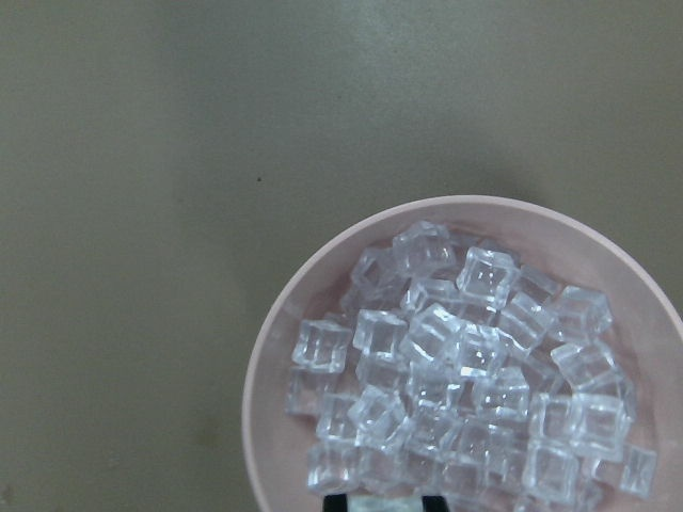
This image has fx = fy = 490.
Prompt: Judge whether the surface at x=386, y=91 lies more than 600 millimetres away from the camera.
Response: No

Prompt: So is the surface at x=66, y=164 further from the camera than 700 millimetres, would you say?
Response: No

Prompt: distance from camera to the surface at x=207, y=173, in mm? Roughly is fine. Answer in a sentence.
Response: That's 326 millimetres.

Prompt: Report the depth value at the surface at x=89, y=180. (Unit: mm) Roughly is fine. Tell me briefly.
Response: About 332 millimetres.

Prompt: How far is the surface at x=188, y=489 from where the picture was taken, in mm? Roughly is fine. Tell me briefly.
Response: Roughly 323 millimetres from the viewpoint.

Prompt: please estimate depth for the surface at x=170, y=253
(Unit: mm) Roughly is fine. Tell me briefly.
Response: Around 327 millimetres.

